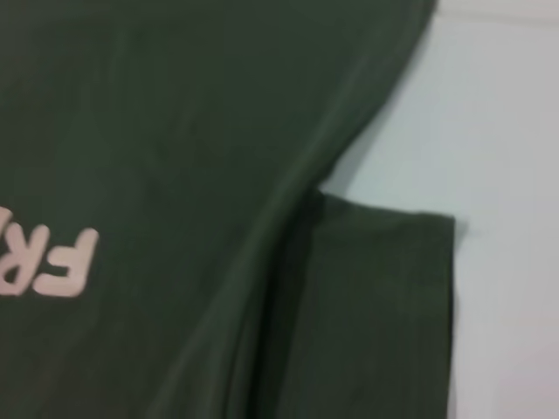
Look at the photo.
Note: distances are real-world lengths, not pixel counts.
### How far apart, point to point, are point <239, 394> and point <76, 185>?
I get 20 cm.

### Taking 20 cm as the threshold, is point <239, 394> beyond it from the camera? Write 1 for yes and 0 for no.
1

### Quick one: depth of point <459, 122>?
36 cm from the camera.

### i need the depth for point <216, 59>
Roughly 44 cm.

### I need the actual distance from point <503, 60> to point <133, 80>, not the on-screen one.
Estimated: 29 cm.

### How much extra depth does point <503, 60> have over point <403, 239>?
Point <503, 60> is farther by 6 cm.

